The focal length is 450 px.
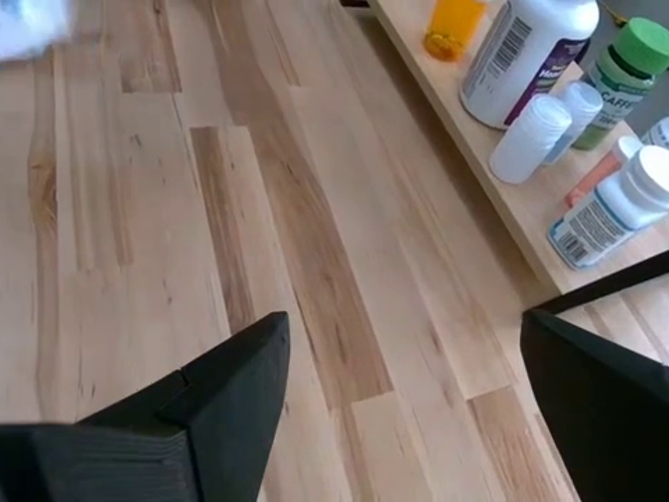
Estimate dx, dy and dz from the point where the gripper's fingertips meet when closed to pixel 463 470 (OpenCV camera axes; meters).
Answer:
(0.056, 0.109, 0.148)

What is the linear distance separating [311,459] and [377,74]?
345 millimetres

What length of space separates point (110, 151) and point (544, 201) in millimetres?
314

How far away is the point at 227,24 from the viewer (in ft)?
1.39

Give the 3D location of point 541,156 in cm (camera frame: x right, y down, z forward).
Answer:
(14.6, -6.6, 30.6)

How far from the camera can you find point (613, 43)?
316 mm

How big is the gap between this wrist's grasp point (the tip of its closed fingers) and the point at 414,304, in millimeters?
204

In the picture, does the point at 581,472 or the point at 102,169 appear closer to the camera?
the point at 581,472

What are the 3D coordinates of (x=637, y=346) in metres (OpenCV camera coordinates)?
(0.235, 0.074, 0.329)

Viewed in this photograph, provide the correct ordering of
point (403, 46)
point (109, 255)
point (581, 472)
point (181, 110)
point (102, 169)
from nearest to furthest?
point (581, 472) < point (109, 255) < point (102, 169) < point (181, 110) < point (403, 46)

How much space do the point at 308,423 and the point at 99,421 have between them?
208mm

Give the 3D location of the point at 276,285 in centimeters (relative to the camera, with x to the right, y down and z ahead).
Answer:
(-3.6, 2.2, 29.5)

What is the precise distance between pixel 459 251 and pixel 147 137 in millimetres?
245

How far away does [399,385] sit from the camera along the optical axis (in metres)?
0.28

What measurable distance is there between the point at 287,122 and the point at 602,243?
252 mm

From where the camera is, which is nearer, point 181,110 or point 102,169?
point 102,169

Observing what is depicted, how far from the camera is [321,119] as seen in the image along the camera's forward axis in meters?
0.39

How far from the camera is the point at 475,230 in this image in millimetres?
356

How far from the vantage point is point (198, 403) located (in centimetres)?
6.4

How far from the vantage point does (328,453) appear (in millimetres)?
247

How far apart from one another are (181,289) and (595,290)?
0.25 m

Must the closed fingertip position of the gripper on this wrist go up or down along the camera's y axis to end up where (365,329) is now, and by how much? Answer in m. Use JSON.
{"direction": "down", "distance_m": 0.032}

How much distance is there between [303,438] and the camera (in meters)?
0.25

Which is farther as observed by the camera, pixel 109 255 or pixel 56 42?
pixel 56 42

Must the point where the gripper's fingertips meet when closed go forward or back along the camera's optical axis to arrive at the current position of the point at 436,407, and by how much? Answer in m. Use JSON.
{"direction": "forward", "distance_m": 0.164}

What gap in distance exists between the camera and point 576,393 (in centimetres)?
7.9

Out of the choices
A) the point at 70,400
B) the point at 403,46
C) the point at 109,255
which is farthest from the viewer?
the point at 403,46
